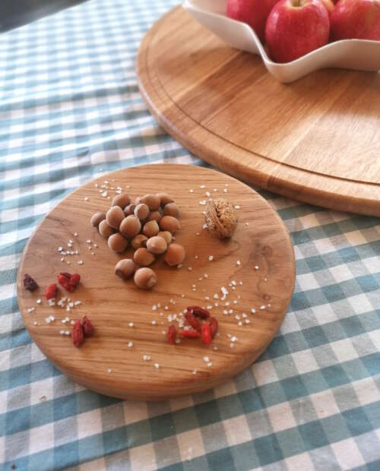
How much jaw opening does the dried goji berry @ <77, 333> require (mm)? Write numbers in words.
Answer:
ten millimetres
Does the pile of hazelnuts @ <141, 234> measure less than 160 millimetres from side to side? Reply YES or NO.
Answer:
YES
Need the dried goji berry @ <77, 333>'s length. Give it in mm. Write numbers in words.
Answer:
twenty millimetres
the round wooden board @ <170, 286> how wide
Give it in mm. Write numbers in words.
Answer:
two hundred twenty-nine millimetres
